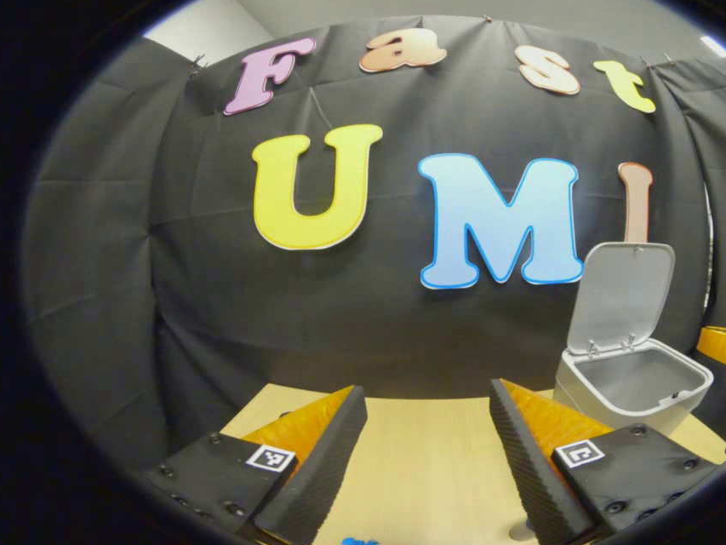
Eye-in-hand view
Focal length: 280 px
- Let me know how far beyond the point at column 350, row 396 the point at column 446, row 230 sits along the viewing direction.
- 17.1 inches
- Need depth of the point at column 594, row 208 from the camera.
- 18.2 inches
- Could you work out the distance between the point at column 391, row 373 and the point at column 446, row 230?
- 16.5 inches
